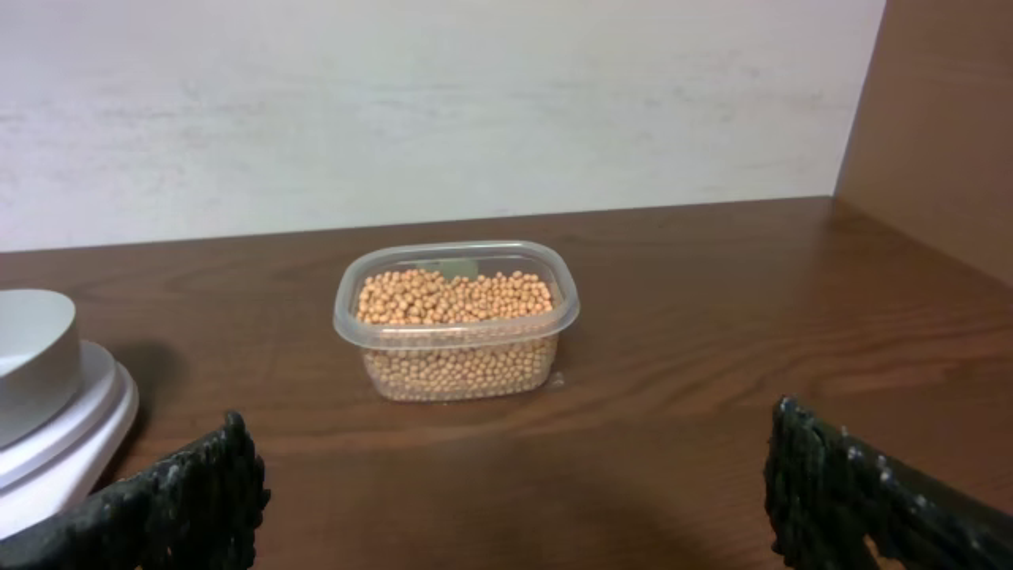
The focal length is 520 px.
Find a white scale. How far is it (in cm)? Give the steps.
Location: (54, 461)
Edges: (35, 429), (98, 477)
Span in pixels = sqrt((98 - 35)^2 + (477 - 429)^2) = 79 px
Real span ≈ 4.1 cm
Depth = focal length * real span / span in pixels = 520 * 4.1 / 79 = 27.0 cm
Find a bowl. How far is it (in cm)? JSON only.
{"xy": [40, 342], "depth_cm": 27.5}
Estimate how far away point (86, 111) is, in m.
0.507
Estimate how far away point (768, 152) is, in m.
0.669
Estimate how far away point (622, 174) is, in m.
0.644
